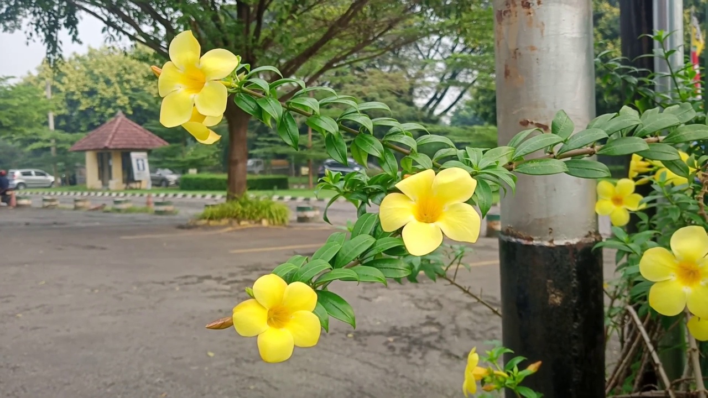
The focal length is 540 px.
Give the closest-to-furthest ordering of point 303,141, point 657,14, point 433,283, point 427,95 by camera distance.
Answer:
point 657,14 → point 433,283 → point 303,141 → point 427,95

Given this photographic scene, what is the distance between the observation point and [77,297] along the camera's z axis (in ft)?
13.1

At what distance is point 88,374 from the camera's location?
8.22ft

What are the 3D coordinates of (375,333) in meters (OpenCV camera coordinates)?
(0.12, 0.79, 3.14)

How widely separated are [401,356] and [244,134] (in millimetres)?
6262

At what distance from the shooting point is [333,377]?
248 centimetres

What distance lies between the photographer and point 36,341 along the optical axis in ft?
9.80

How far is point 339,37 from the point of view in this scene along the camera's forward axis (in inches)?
326

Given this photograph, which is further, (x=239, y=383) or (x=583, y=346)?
(x=239, y=383)

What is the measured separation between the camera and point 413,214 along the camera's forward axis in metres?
0.55

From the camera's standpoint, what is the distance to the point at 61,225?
9281 mm

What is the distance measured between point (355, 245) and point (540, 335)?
43cm

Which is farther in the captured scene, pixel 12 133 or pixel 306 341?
pixel 12 133

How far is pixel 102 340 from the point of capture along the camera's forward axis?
9.87 ft

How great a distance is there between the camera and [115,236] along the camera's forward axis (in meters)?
7.64

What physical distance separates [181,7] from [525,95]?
615 centimetres

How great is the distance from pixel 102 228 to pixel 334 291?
626 centimetres

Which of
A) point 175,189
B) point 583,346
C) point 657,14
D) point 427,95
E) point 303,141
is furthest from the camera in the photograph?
point 175,189

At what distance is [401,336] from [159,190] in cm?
1980

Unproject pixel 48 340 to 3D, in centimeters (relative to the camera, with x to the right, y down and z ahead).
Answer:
(-171, 79, 301)

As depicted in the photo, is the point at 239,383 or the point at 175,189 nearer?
the point at 239,383

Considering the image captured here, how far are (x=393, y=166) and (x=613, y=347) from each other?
249 centimetres

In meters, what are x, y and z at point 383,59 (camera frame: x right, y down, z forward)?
(0.82, -3.87, 14.88)
